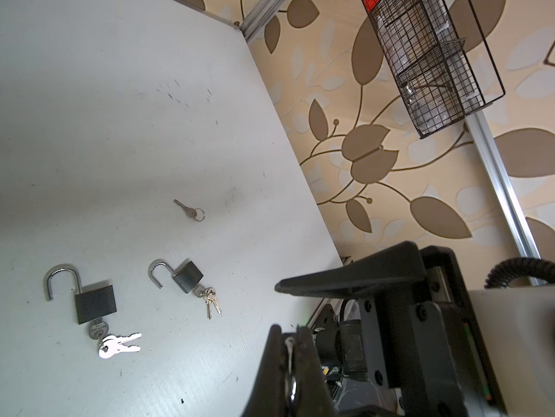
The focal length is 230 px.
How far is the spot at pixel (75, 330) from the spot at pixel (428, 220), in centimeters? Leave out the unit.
69.6

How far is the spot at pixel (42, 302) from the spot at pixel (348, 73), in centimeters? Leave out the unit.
69.4

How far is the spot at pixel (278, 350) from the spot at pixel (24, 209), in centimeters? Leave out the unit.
31.2

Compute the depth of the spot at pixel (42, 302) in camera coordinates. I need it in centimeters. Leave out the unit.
24.1

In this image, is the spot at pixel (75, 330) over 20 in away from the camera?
no

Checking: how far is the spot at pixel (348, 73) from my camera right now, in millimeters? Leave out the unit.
604

